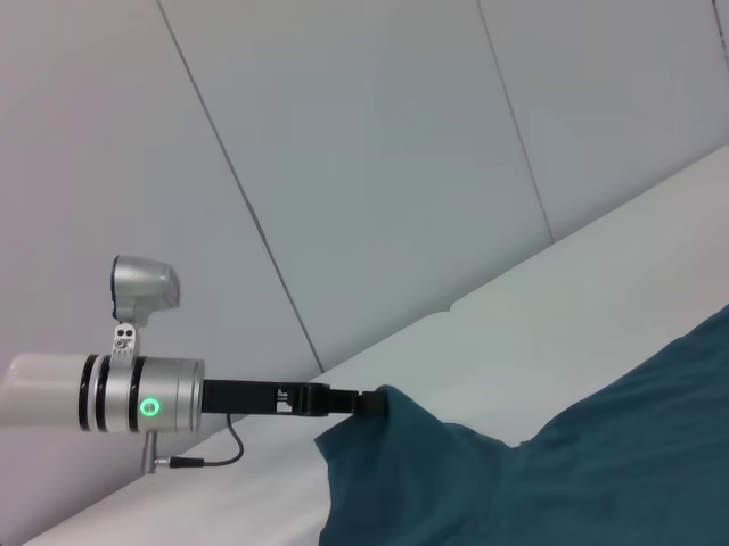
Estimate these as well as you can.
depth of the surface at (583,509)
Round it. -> 44 centimeters
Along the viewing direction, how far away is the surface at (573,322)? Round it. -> 72 centimeters
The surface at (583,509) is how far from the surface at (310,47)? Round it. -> 60 centimeters
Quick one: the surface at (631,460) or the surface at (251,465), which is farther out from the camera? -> the surface at (251,465)
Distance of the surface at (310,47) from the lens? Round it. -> 82 centimeters
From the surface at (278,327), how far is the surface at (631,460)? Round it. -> 49 centimeters
